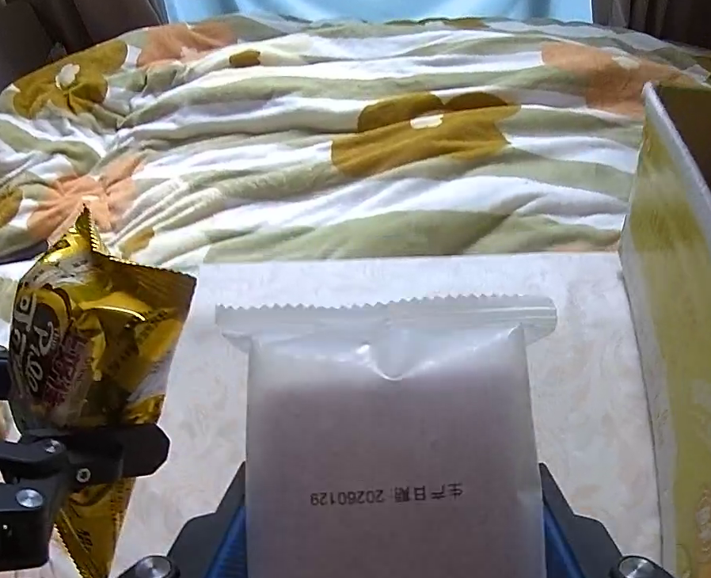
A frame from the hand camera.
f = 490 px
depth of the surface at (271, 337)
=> 105 millimetres
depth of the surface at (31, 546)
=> 85 millimetres
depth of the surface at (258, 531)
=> 86 millimetres
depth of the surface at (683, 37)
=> 983 millimetres
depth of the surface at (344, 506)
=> 87 millimetres
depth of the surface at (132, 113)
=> 947 millimetres
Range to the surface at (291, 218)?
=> 646 millimetres
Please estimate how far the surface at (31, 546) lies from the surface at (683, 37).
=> 1529 millimetres
